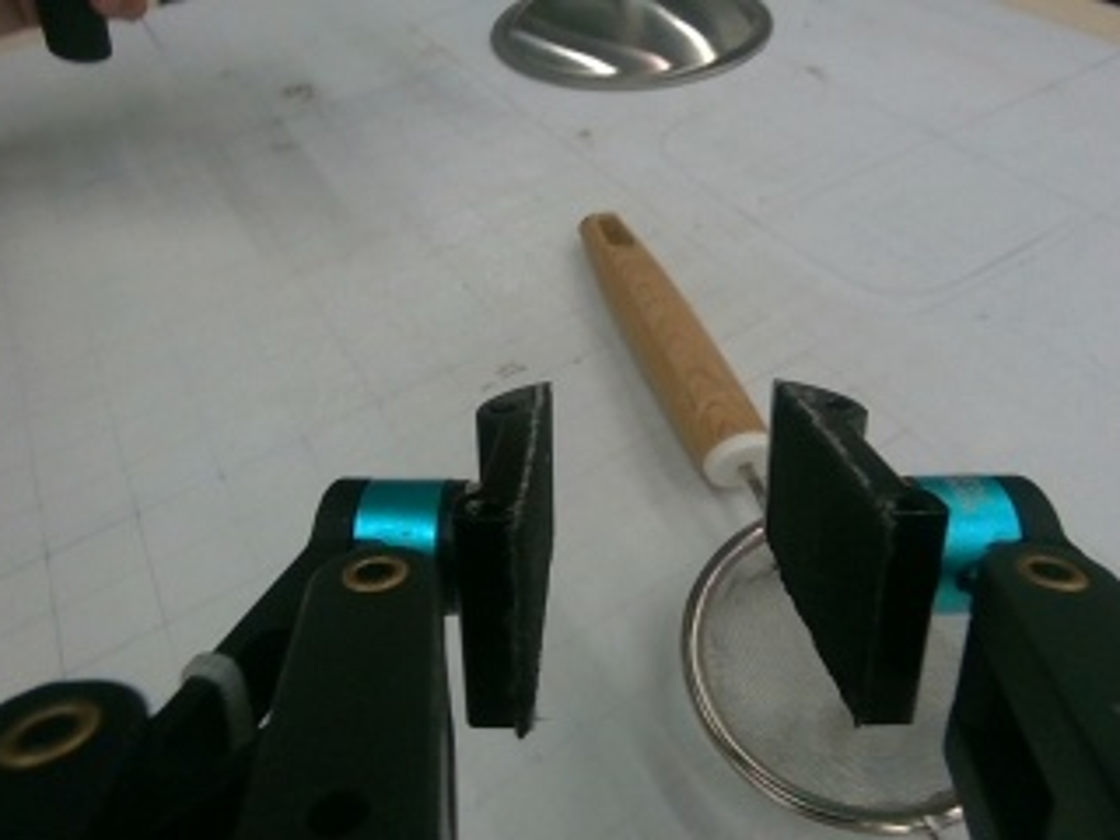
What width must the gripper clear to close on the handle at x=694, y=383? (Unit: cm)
2.0

